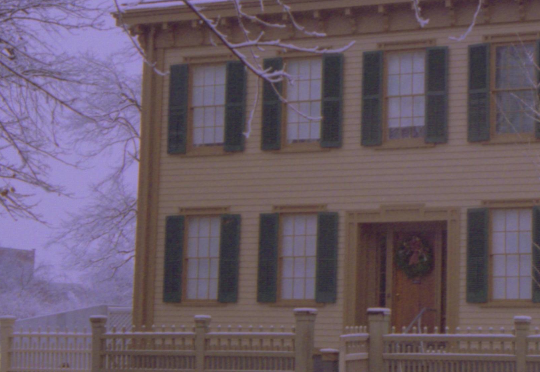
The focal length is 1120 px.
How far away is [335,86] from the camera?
56.6 ft

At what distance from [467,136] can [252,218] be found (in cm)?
369

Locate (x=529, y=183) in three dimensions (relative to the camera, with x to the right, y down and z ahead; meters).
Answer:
(3.70, -0.04, 15.74)

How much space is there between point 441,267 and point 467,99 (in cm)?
260

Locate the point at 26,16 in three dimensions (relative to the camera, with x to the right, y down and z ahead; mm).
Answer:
(-2138, -1497, 10194)

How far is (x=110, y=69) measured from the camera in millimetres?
21931

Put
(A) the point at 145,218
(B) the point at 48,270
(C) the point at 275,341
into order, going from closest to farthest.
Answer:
(C) the point at 275,341 → (A) the point at 145,218 → (B) the point at 48,270

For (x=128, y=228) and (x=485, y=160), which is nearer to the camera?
(x=485, y=160)

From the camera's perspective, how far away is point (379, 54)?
1695cm

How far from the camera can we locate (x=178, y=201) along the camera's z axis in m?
18.3

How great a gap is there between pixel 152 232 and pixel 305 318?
184 inches

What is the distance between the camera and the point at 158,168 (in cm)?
1856

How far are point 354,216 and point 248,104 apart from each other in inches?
101

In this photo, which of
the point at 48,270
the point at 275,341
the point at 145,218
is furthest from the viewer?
the point at 48,270

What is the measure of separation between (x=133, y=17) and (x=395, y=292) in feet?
20.3

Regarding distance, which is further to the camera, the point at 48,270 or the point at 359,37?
the point at 48,270

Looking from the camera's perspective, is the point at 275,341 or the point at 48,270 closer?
the point at 275,341

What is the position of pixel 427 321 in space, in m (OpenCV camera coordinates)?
(2.40, 2.07, 16.91)

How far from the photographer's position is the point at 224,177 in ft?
59.1

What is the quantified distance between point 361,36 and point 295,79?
122 centimetres

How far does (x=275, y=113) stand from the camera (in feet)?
57.6

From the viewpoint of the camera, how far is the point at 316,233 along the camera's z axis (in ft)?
56.6

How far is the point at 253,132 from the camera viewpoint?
17.8m
